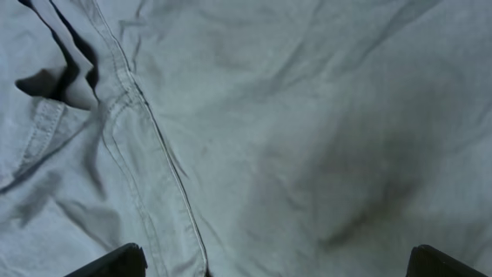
Estimate the left/right move needed to align the gripper with the grey cloth at pixel x=289, y=138. No need to be exact. -> About 1 cm right.
How far must you still advance to be level with the grey cloth at pixel x=289, y=138? No need to be exact. -> 13 cm from the fingertips.
